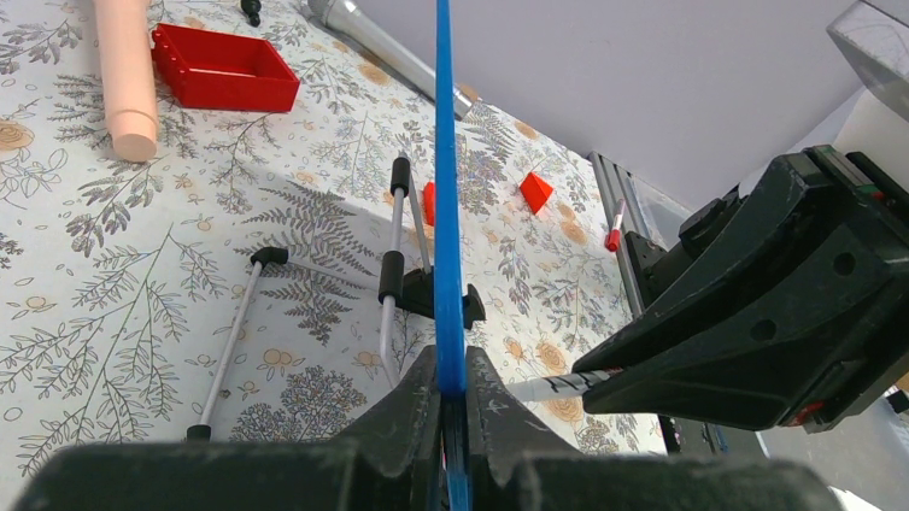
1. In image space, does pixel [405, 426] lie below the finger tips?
Yes.
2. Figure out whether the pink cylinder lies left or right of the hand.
left
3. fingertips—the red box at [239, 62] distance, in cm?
The red box at [239, 62] is 44.0 cm away.
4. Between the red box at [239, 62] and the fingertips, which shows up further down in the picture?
The fingertips are further down in the picture.
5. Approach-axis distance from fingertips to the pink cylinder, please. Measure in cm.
It's 27.1 cm.
